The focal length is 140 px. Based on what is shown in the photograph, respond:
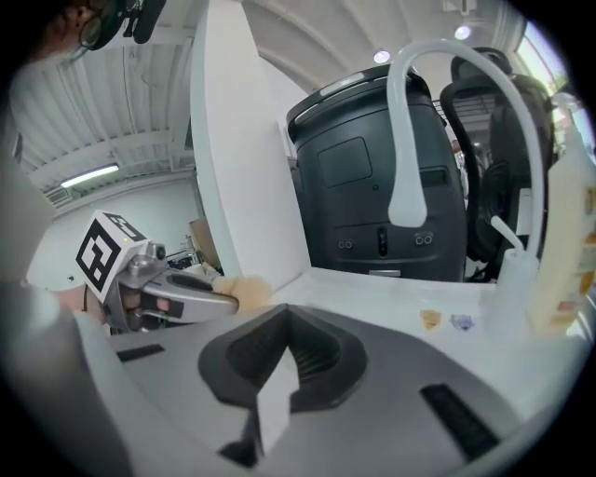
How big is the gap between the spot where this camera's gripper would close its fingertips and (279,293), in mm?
254

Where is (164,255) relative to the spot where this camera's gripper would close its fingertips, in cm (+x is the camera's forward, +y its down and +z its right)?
(4.2, -2.9, -16.2)

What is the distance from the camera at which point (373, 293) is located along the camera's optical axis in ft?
0.858

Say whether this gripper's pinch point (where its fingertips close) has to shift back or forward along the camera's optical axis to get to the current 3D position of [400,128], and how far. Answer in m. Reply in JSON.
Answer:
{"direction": "back", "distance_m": 0.035}

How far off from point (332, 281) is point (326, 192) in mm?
280

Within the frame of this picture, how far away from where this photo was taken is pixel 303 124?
0.414 meters

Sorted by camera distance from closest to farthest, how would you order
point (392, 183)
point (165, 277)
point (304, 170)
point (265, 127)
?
point (165, 277) → point (392, 183) → point (265, 127) → point (304, 170)

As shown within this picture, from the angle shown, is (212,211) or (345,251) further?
(345,251)

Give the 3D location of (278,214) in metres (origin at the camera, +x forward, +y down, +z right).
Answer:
(0.397, -0.066, -0.036)

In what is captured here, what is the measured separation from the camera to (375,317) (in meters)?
0.213

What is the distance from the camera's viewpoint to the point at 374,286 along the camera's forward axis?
27.1cm

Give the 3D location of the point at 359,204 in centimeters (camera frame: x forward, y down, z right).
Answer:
(38.4, -9.8, 20.1)

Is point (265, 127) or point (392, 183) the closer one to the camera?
point (392, 183)

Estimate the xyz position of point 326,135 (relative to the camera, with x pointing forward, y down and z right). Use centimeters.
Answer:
(38.4, -32.7, 11.1)

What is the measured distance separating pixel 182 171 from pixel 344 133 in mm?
3837

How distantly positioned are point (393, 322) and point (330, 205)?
36.4cm

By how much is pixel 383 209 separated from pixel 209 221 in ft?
1.743

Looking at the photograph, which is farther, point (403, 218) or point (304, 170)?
point (304, 170)

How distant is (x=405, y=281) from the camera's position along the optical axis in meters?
0.233

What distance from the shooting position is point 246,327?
71 millimetres

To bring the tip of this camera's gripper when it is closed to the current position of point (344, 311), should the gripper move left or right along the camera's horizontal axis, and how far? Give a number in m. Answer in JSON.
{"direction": "right", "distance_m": 0.112}

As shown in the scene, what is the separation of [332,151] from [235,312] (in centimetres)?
47.2

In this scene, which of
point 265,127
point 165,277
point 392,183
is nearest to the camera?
point 165,277

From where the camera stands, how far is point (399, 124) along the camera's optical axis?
7.1cm

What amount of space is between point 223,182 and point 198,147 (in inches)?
7.59

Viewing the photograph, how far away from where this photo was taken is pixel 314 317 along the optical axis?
0.089m

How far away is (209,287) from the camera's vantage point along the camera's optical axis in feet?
0.569
